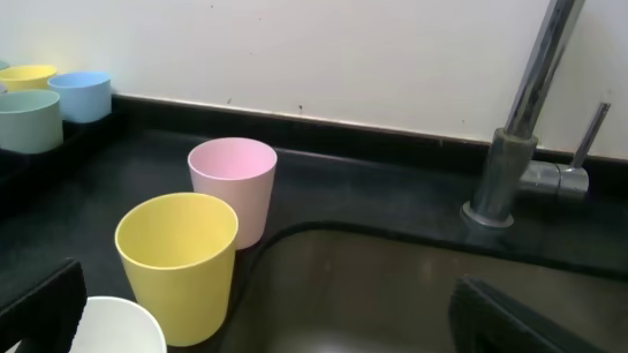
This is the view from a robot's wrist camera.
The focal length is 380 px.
From the camera's view, to catch the yellow cup at (174, 233) before it topples sideways into the faucet at (513, 173), put the support on its right or left side? Return JSON. -> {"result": "right"}
If I nudge the yellow cup at (174, 233) closer to the faucet at (513, 173), which way does it travel in the photo, right or left? Return JSON. -> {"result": "right"}
If you crop this photo from the bottom edge upward, is the faucet at (513, 173) the last of the two to be cut away, compared with the yellow cup at (174, 233)? Return JSON. -> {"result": "yes"}
